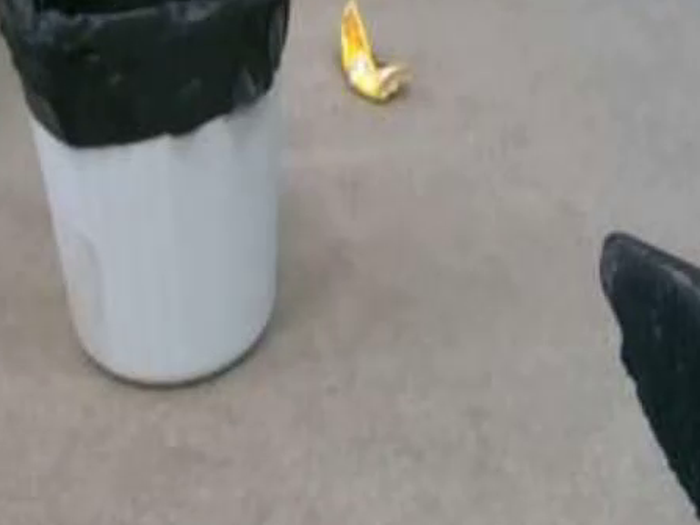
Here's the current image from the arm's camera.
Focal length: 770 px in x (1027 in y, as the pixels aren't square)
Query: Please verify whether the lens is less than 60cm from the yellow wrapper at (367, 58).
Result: no
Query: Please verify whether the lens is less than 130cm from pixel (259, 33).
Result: yes
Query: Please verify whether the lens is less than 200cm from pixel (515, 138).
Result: yes
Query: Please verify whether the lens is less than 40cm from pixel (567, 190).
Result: no
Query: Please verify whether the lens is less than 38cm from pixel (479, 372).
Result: no
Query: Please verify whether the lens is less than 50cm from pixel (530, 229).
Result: no
